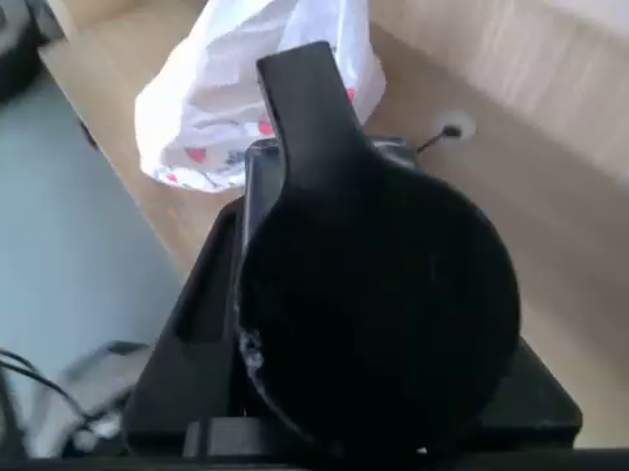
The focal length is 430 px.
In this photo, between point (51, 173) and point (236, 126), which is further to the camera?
point (51, 173)

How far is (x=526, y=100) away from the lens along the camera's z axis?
565 millimetres

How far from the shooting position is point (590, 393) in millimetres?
416

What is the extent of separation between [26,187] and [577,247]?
166.9 centimetres

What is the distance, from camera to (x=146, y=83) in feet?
2.104

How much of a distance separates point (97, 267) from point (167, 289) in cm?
25.9

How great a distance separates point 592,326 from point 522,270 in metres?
0.082

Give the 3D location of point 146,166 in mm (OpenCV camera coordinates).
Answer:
(-195, -80, 482)

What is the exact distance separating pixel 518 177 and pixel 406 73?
0.227 meters

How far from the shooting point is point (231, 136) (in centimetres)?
58.0

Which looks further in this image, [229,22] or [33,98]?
[33,98]

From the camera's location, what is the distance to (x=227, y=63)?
60.9cm

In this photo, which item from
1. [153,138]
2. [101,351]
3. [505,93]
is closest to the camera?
[153,138]

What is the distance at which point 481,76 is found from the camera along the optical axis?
1.961 feet

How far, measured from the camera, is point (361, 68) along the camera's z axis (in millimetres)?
542

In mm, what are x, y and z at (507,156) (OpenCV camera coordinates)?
(244, -101, 566)

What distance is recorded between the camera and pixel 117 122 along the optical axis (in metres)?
0.597

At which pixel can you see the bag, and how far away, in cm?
(215, 118), 59.7 cm
